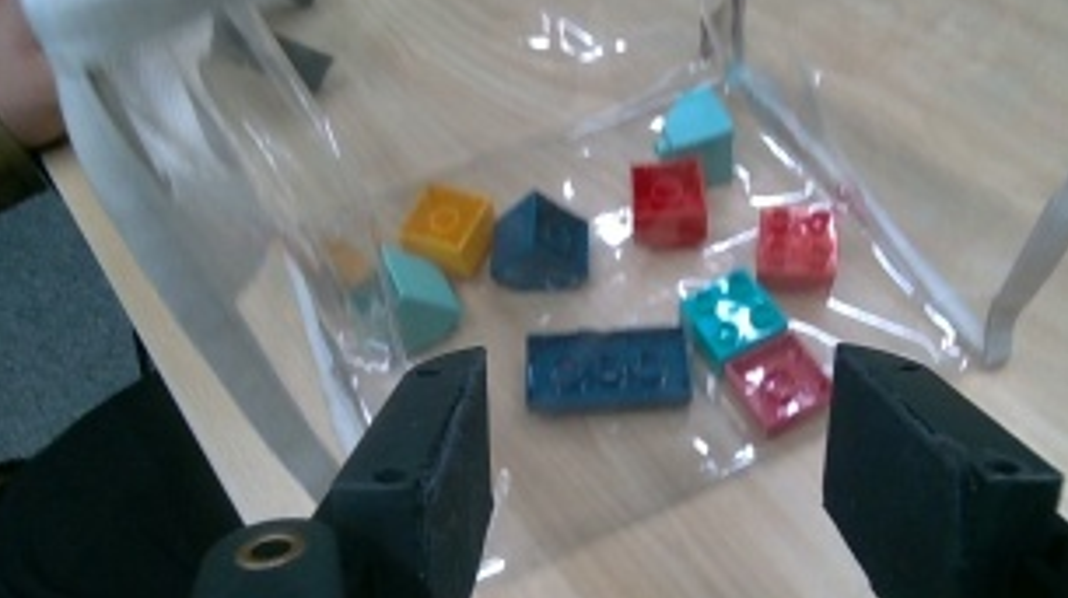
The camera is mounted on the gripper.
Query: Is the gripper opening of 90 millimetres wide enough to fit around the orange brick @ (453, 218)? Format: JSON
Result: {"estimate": true}
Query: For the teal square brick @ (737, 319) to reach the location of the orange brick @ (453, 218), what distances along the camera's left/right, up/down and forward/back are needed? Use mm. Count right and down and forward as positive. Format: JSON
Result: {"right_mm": -116, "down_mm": -45, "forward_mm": 32}
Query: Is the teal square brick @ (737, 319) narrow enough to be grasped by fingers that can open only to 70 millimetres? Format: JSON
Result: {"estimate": true}
